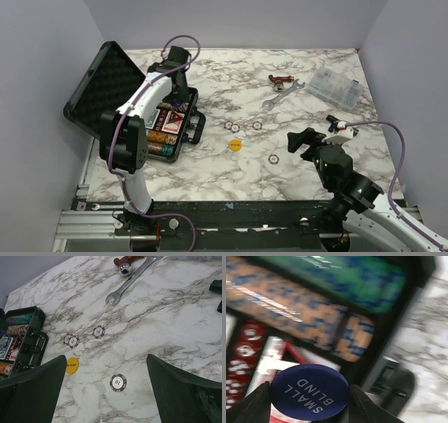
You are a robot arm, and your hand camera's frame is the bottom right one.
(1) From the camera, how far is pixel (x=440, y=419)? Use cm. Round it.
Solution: Approximately 27cm
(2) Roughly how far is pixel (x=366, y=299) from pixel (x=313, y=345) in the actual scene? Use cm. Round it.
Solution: Approximately 6cm
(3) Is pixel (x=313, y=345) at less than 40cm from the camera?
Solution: Yes
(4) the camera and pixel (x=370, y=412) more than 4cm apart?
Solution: Yes
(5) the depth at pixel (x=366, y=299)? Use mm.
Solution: Approximately 186mm
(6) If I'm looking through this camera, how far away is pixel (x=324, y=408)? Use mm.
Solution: Approximately 148mm
